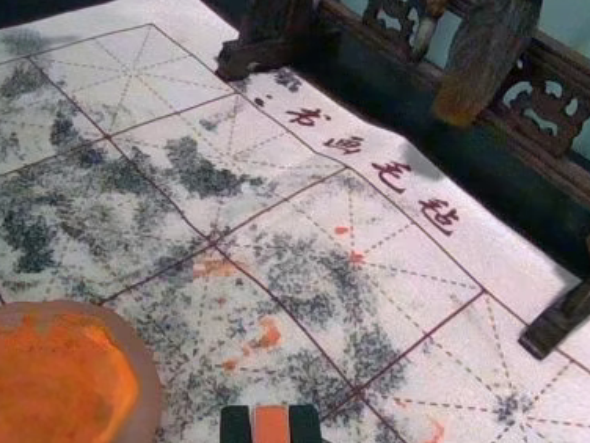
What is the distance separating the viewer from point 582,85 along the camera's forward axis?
28.6cm

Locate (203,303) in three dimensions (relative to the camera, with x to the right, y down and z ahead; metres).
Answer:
(-0.042, 0.037, 0.279)

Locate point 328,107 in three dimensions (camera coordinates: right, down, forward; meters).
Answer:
(0.022, -0.075, 0.411)

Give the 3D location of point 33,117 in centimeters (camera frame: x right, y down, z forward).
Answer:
(-15.2, -6.1, 34.9)

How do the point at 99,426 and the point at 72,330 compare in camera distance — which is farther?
the point at 72,330

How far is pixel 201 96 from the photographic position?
1.294 feet

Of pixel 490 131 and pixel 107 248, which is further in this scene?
pixel 490 131

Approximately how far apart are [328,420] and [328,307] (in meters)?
0.055

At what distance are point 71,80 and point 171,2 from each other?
13.2 cm

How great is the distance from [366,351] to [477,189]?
144 millimetres

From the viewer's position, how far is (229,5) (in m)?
0.486

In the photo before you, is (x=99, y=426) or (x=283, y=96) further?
(x=283, y=96)

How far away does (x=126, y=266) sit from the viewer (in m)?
0.287

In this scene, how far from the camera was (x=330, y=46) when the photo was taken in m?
0.454

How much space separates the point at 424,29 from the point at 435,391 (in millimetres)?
183

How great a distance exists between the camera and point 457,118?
318 mm

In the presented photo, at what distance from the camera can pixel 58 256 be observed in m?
0.282

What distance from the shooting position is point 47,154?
1.078 feet

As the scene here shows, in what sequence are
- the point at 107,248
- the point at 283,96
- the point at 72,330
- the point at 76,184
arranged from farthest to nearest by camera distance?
the point at 283,96
the point at 76,184
the point at 107,248
the point at 72,330

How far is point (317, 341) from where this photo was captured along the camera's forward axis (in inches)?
10.78

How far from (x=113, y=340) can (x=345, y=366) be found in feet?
0.328

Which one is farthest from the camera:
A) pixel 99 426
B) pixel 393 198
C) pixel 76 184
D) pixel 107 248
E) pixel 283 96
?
pixel 283 96
